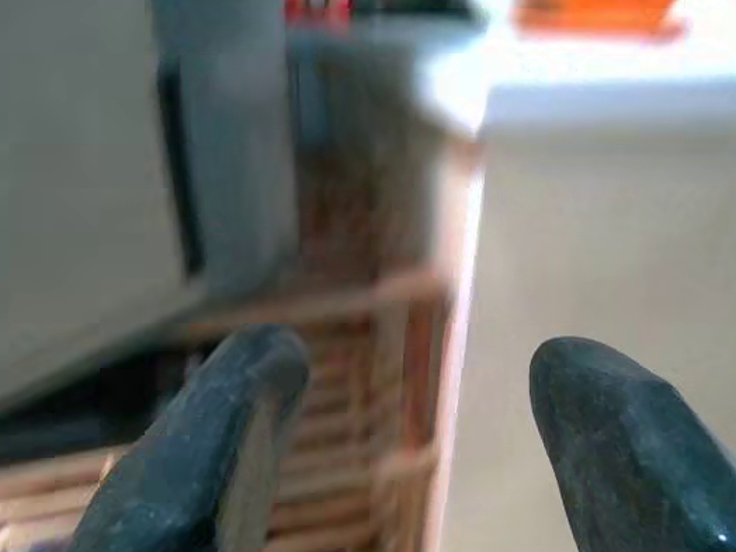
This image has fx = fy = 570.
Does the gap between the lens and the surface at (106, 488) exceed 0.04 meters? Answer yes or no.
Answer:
Yes.
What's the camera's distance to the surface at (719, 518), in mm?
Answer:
Estimated at 54 millimeters.
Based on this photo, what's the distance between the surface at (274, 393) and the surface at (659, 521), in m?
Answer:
About 0.050 meters apart.
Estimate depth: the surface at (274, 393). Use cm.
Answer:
Its depth is about 7.9 centimeters.
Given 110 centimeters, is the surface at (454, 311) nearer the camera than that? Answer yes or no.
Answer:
Yes.
